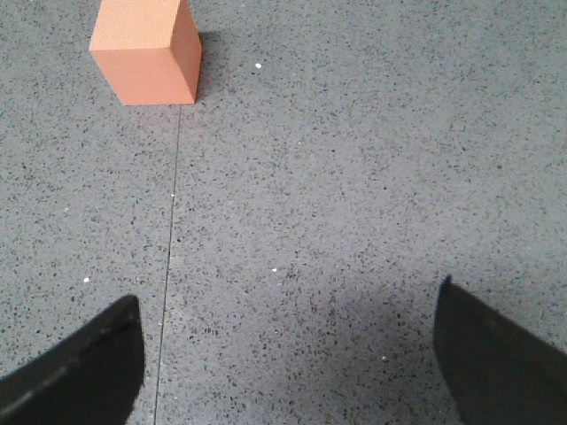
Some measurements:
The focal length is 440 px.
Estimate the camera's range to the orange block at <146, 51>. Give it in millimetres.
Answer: I'd say 306 millimetres.
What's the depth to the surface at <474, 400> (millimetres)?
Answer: Roughly 95 millimetres from the viewpoint.
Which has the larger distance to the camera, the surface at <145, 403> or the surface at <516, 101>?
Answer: The surface at <516, 101> sits farther back.
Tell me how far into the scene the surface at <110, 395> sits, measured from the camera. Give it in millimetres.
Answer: About 94 millimetres from the camera.
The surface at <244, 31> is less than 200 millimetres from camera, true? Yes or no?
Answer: No.
